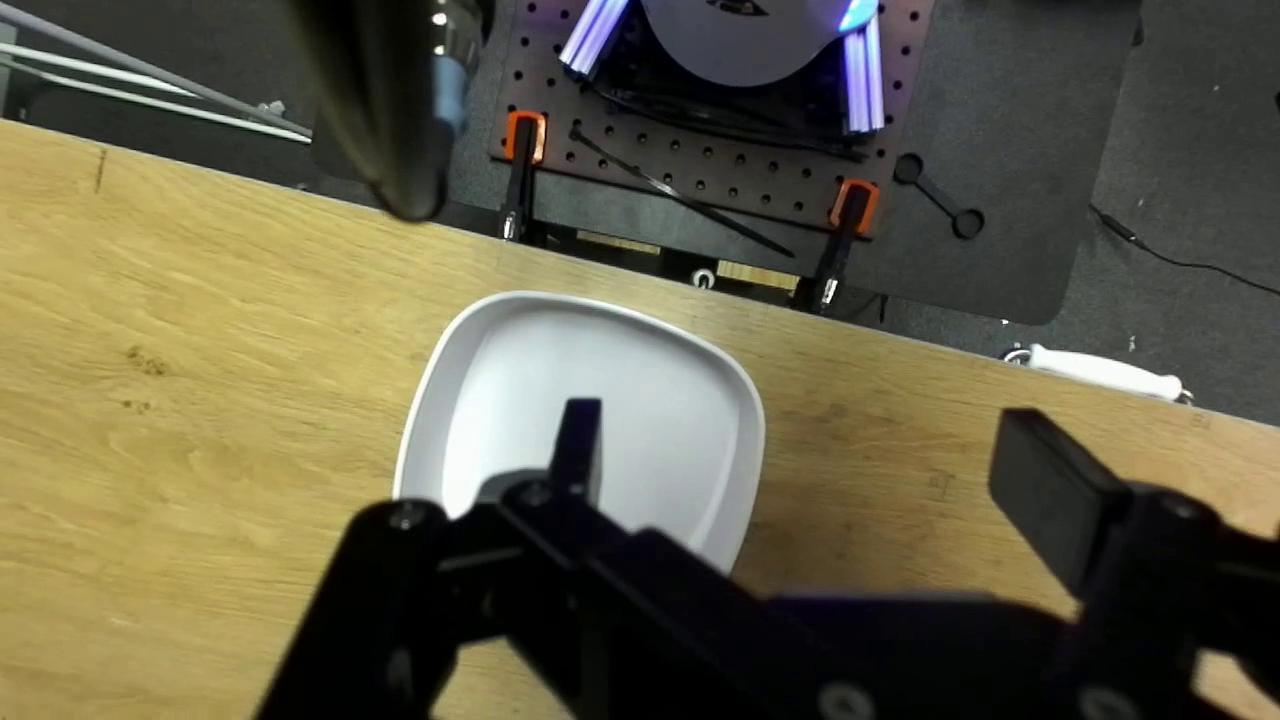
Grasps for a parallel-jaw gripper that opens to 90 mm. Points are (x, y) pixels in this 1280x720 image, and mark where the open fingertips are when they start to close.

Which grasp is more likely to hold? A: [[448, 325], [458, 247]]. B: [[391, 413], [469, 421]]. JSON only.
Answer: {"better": "B", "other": "finger_hits_object"}

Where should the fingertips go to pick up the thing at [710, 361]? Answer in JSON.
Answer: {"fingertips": [[617, 358], [662, 275]]}

